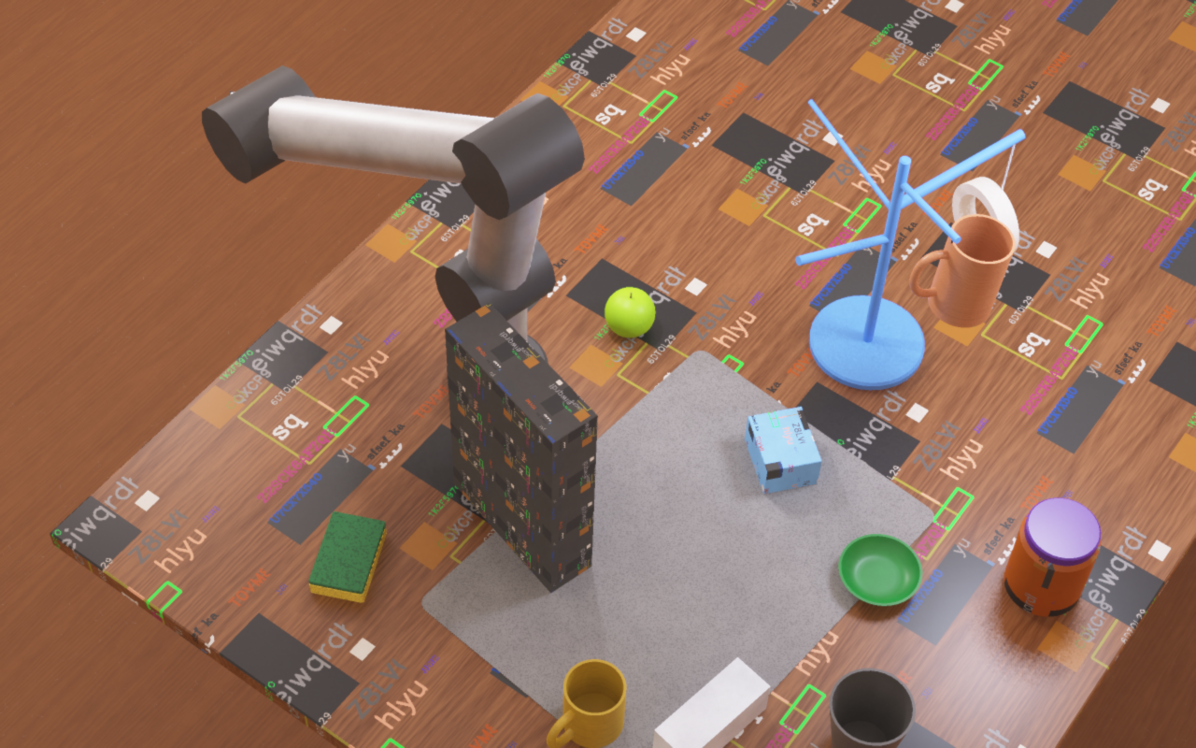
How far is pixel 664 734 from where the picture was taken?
214.6cm

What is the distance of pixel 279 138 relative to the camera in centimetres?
221.4

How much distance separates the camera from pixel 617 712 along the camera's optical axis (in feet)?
7.04

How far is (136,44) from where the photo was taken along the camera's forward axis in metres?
3.73

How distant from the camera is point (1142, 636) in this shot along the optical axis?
3.03m

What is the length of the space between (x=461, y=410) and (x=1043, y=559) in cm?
66.3

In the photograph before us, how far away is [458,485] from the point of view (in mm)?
2382

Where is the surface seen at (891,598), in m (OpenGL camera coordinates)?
(0.335, -0.256, -2.304)

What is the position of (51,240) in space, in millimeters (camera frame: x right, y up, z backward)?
(-930, 227, -3441)

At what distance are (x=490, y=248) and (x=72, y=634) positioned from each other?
114.3 cm

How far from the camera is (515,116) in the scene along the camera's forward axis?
2088 millimetres

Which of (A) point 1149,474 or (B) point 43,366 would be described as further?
(B) point 43,366

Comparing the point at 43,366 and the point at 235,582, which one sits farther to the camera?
the point at 43,366

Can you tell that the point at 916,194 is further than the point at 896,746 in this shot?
Yes

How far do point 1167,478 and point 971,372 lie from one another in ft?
0.88

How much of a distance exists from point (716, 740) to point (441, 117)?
0.72 metres

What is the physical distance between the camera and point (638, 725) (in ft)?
7.25

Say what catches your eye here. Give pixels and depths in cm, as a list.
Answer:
- jar (1052,557): 221.0 cm
- mug (590,706): 221.7 cm
